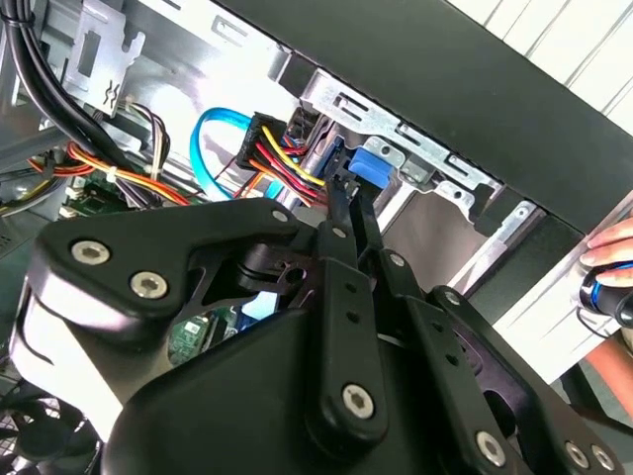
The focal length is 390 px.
Q: Do you think the spot at pixel <159, 421> or the spot at pixel <588, 305> is closer to the camera?
A: the spot at pixel <159, 421>
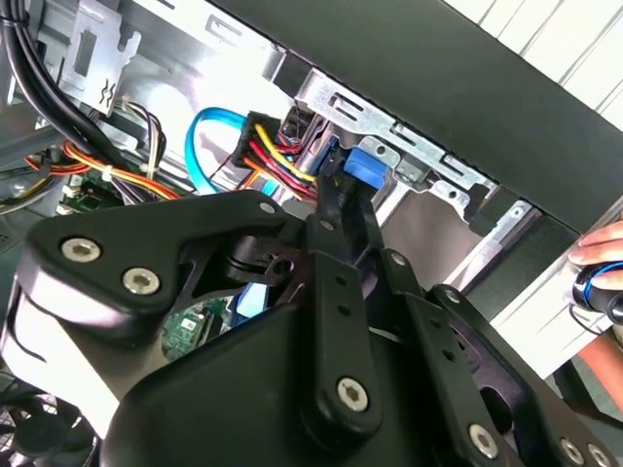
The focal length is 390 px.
Q: Do you think the spot at pixel <183, 21> or the spot at pixel <104, 89> is closer to the camera?
A: the spot at pixel <183, 21>
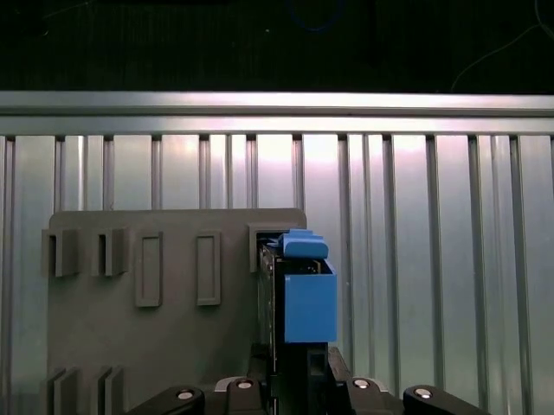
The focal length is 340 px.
Q: Do you think the spot at pixel <221, 85> or the spot at pixel <367, 306> is closer to the camera?
A: the spot at pixel <367, 306>
